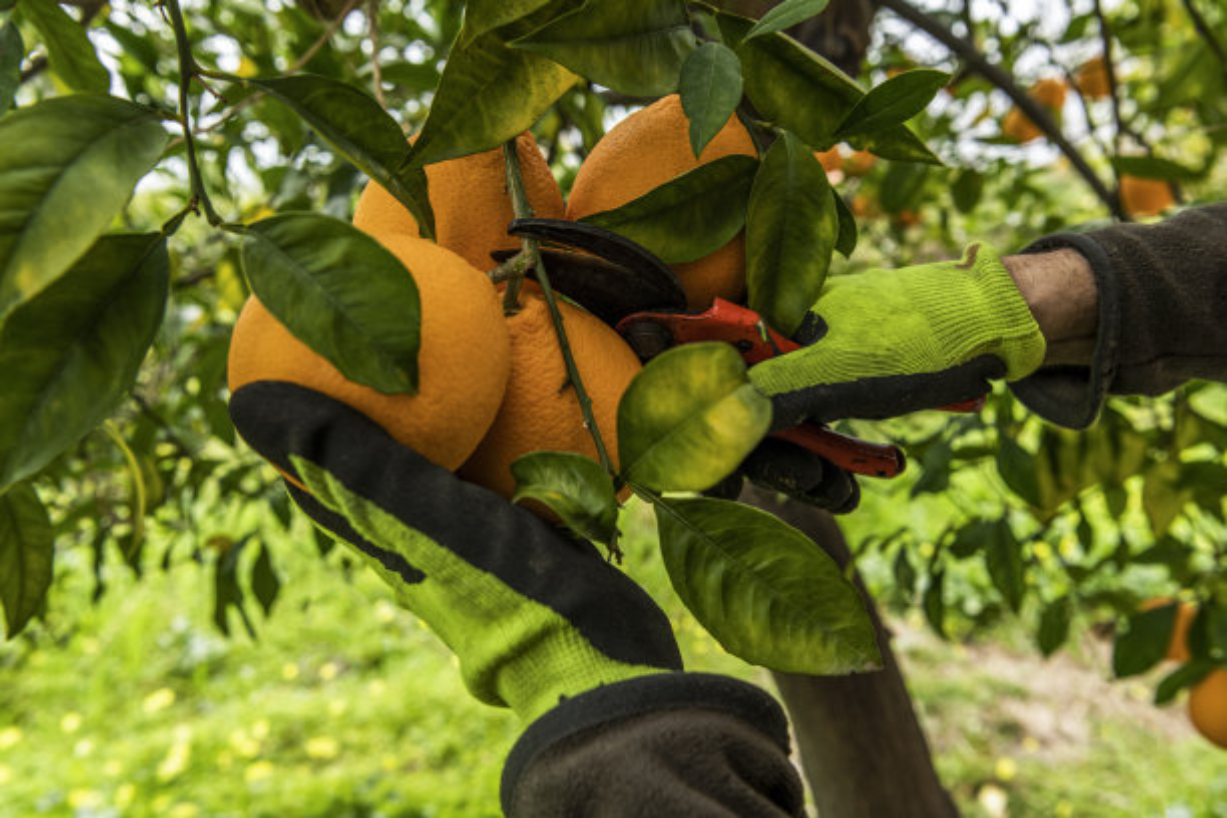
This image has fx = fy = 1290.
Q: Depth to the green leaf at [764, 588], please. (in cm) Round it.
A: 36 centimeters
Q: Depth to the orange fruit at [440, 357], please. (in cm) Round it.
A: 36 centimeters
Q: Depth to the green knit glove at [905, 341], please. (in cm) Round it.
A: 50 centimeters
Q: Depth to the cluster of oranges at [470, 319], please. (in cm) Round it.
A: 37 centimeters
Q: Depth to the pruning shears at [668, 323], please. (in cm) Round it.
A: 43 centimeters
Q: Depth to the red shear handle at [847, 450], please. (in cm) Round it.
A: 49 centimeters
